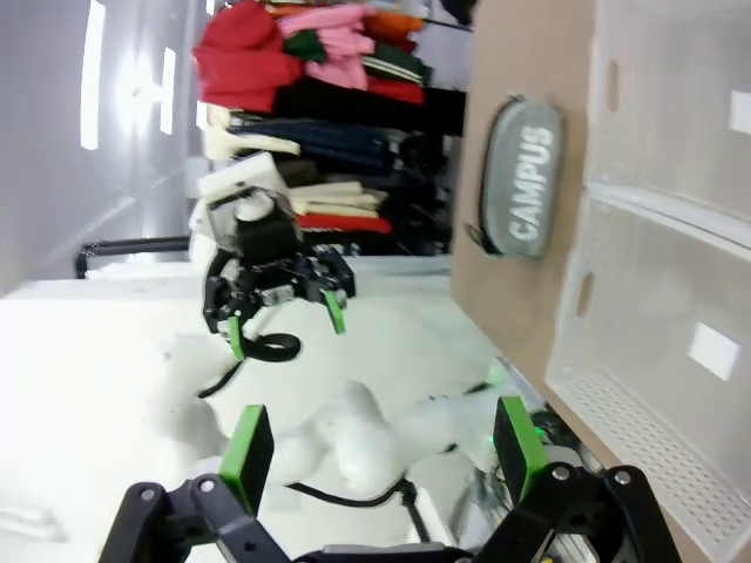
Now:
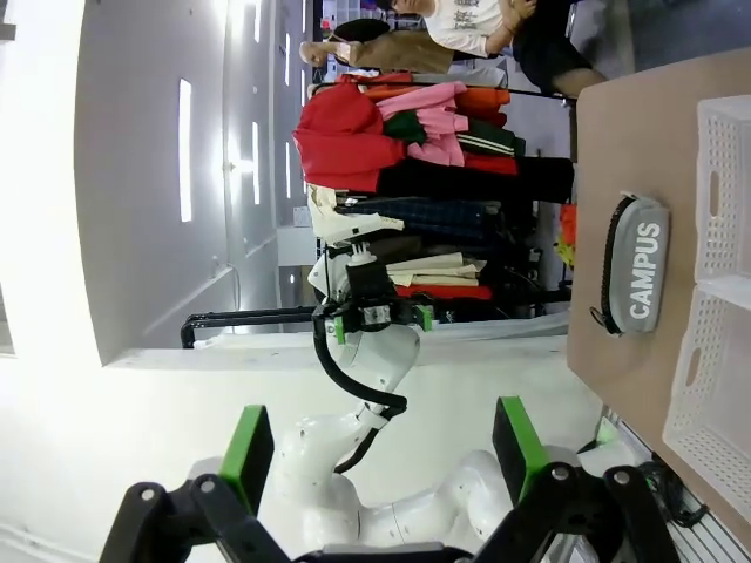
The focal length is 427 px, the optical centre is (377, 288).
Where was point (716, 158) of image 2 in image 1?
[616, 45]
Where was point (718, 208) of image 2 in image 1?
[618, 103]
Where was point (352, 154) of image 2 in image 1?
[248, 72]
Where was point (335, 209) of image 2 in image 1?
[227, 129]
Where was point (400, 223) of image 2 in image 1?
[296, 146]
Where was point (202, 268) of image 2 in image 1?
[103, 197]
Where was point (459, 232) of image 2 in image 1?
[356, 159]
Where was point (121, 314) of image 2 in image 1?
[16, 246]
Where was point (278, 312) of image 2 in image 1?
[170, 240]
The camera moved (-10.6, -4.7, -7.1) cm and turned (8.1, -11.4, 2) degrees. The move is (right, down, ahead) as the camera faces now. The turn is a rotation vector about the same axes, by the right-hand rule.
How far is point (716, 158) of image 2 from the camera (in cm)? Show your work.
Same point in image 1: (616, 45)
Lens distortion: too large to triangulate
Depth ~ 36.1 cm
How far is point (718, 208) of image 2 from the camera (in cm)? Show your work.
Same point in image 1: (618, 103)
Lens distortion: too large to triangulate
Depth ~ 37.4 cm
